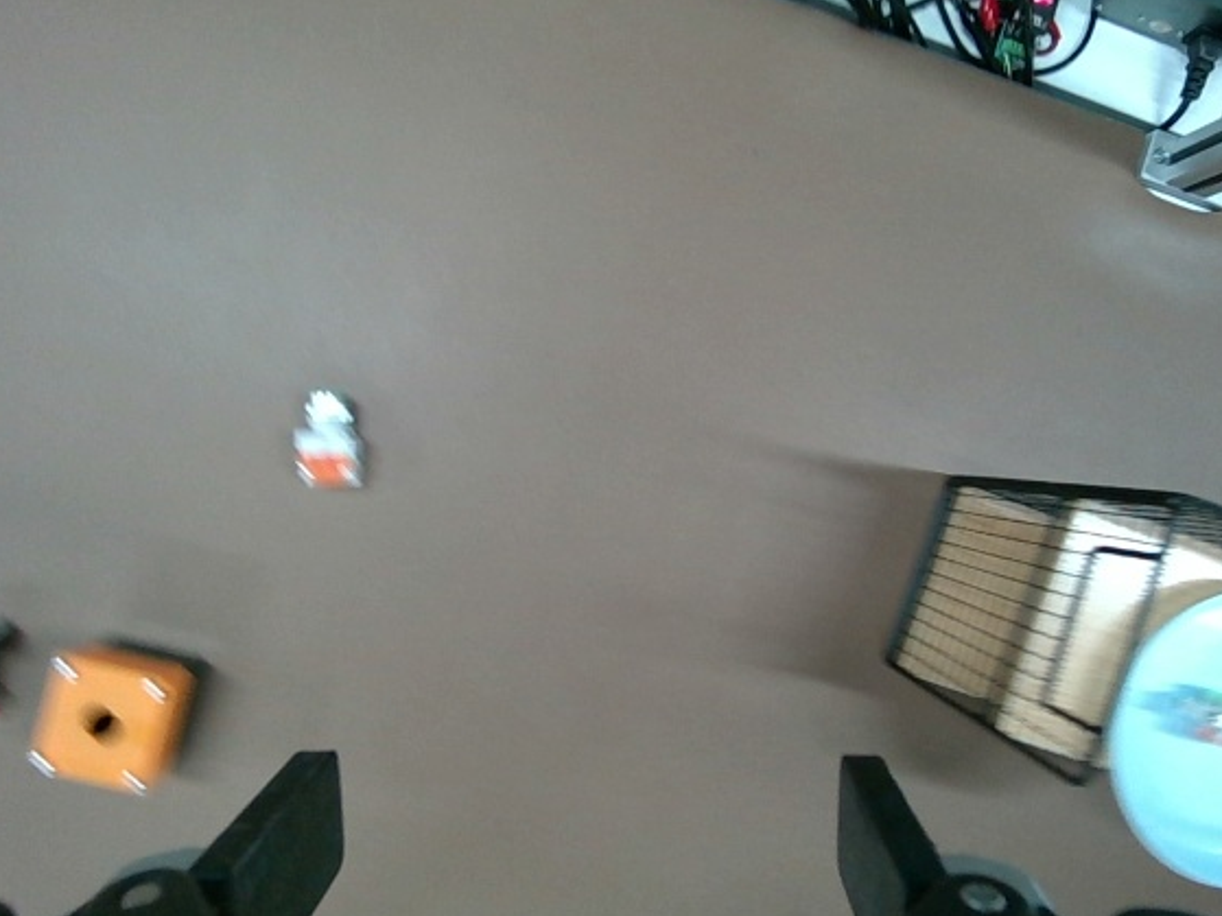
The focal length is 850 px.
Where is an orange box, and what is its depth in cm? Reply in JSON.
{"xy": [114, 713], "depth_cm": 55.4}
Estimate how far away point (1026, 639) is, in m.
0.518
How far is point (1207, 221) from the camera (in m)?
0.677
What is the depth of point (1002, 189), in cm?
65.9
